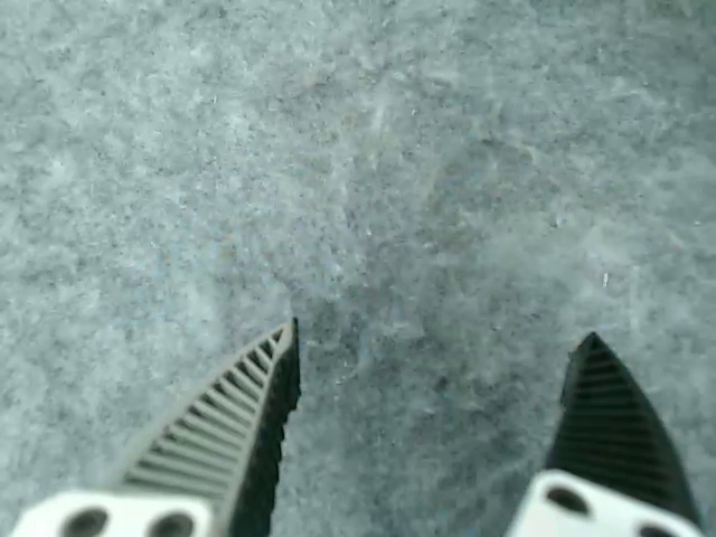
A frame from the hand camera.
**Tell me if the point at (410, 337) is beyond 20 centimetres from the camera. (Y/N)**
N

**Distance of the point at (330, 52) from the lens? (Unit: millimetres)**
148 millimetres

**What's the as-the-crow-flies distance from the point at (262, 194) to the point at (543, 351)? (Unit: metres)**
0.088 metres

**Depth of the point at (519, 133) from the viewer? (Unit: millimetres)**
145 millimetres

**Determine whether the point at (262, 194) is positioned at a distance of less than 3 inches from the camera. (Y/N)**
N

